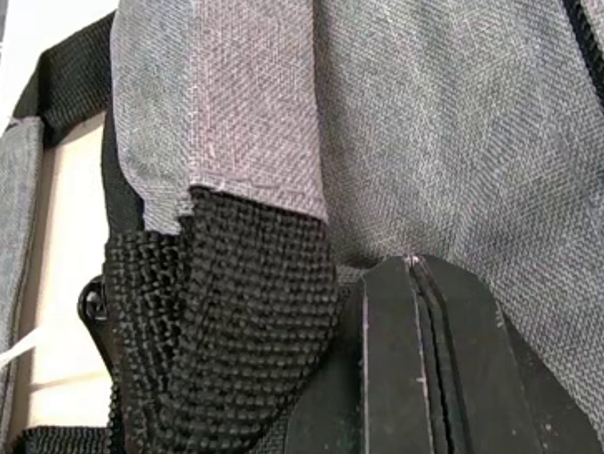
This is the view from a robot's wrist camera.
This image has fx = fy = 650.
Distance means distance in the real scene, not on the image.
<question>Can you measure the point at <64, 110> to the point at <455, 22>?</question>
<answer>The Euclidean distance from the point at <64, 110> to the point at <455, 22> measures 11.7 cm.</answer>
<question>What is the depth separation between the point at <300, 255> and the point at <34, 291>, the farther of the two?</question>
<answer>The distance from the camera to the point at <34, 291> minus the distance to the point at <300, 255> comes out to 7.7 cm.</answer>
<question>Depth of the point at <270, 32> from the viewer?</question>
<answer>The estimated depth of the point at <270, 32> from the camera is 10.3 cm.</answer>
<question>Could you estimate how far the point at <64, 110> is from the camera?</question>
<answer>From the viewpoint of this photo, the point at <64, 110> is 17.9 cm away.</answer>
